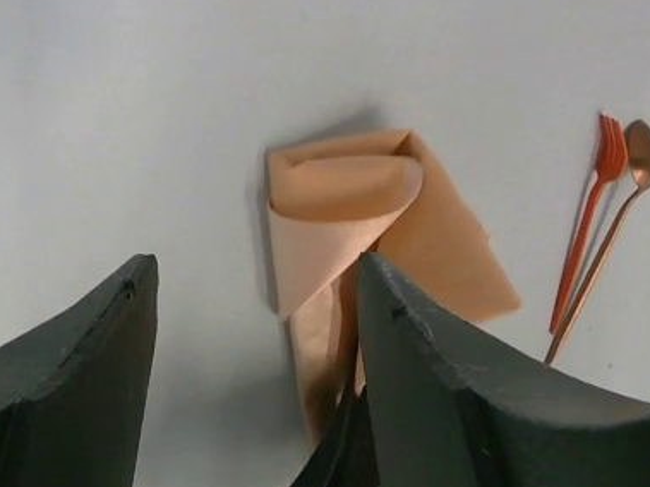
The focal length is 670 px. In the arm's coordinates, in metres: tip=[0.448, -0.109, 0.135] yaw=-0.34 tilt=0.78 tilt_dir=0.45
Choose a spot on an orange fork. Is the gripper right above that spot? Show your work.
Orange fork: at (613, 144)
Where the gripper would land: (61, 134)
Error right in the image ≈ 0.379 m
Error up in the image ≈ -0.073 m
Image right, in the arm's axes = (cos(yaw), sin(yaw)) = (cos(-0.34), sin(-0.34)) = (0.943, -0.333)
Image up, in the arm's axes = (-sin(yaw), cos(yaw)) = (0.333, 0.943)
Move = error right × image right + error up × image up = 0.379 × (0.943, -0.333) + (-0.073) × (0.333, 0.943) = (0.333, -0.195) m
New position = tip + move = (0.448, -0.109) + (0.333, -0.195) = (0.781, -0.304) m
Distance to move = √(0.333² + (-0.195)²) = 0.386 m
Lined up (within 0.02 m)? 0.386 ≥ 0.02, so no
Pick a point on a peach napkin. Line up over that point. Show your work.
Peach napkin: at (347, 196)
Where the gripper would land: (61, 134)
Error right in the image ≈ 0.112 m
Error up in the image ≈ -0.040 m
Image right, in the arm's axes = (cos(yaw), sin(yaw)) = (cos(-0.34), sin(-0.34)) = (0.943, -0.333)
Image up, in the arm's axes = (-sin(yaw), cos(yaw)) = (0.333, 0.943)
Move = error right × image right + error up × image up = 0.112 × (0.943, -0.333) + (-0.040) × (0.333, 0.943) = (0.092, -0.075) m
New position = tip + move = (0.448, -0.109) + (0.092, -0.075) = (0.540, -0.184) m
Distance to move = √(0.092² + (-0.075)²) = 0.119 m
Lined up before moving (within 0.02 m)? 0.119 ≥ 0.02, so no
